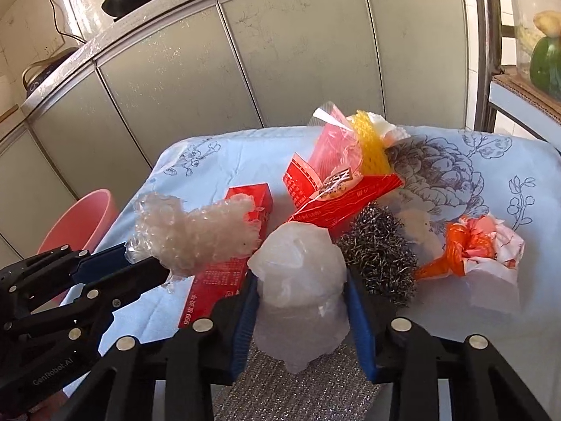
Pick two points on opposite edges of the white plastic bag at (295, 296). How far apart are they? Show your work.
Physical span ≈ 3.4 cm
Endpoints: (260, 299), (342, 293)
Span in pixels = √((342 − 260)² + (299 − 293)²) = 82 px
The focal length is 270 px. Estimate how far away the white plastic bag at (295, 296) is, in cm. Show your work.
Depth = focal length × physical span / span in pixels = 270 × 3.4 / 82 = 11.2 cm
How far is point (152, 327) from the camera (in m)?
0.181
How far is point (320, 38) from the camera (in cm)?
63.0
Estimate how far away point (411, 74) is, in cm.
74.1
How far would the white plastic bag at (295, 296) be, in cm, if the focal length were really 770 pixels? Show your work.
Depth = focal length × physical span / span in pixels = 770 × 3.4 / 82 = 31.9 cm
